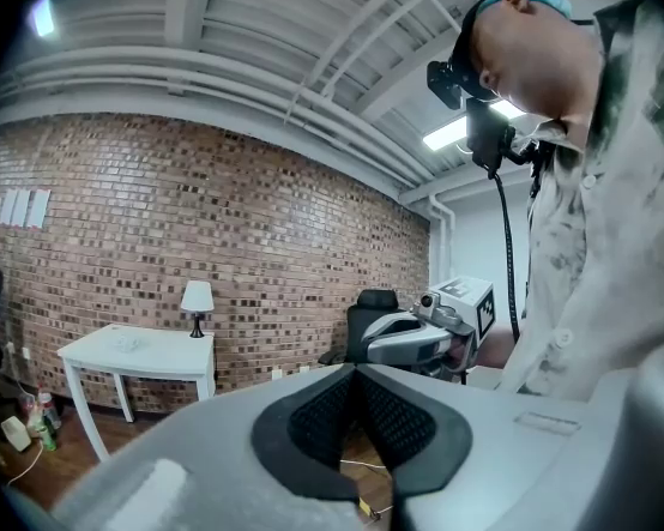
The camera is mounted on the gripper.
How much distance separates the camera from the spot at pixel (219, 248) (feet)? Just the number.
4.1
I want to know how far the spot at pixel (193, 176) is from the camera. [feet] Just the number.
3.8
If you measured from the camera, would the spot at pixel (444, 176) or the spot at pixel (406, 301) be closer?
spot at pixel (444, 176)
How far are the spot at pixel (219, 248) and the spot at pixel (444, 176) from each other (feet)? Just the number.
7.8
what's the real distance the spot at pixel (406, 301) to the spot at pixel (193, 176)
[feet] Just the number.
8.7
Please tell me the depth of the spot at pixel (340, 337) as seen from the camera. [feet] Just the number.
5.7
